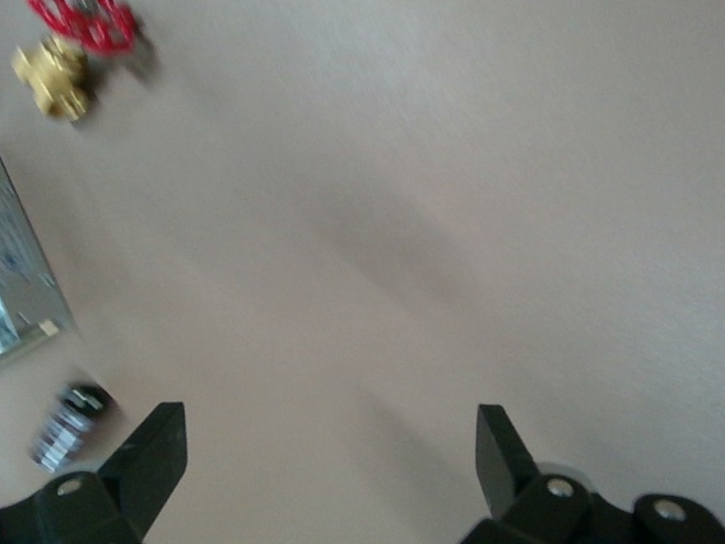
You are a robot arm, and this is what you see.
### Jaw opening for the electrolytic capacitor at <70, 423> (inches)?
About 1.0in.

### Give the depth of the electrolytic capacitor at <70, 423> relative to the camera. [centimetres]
Somewhere near 28.5cm.

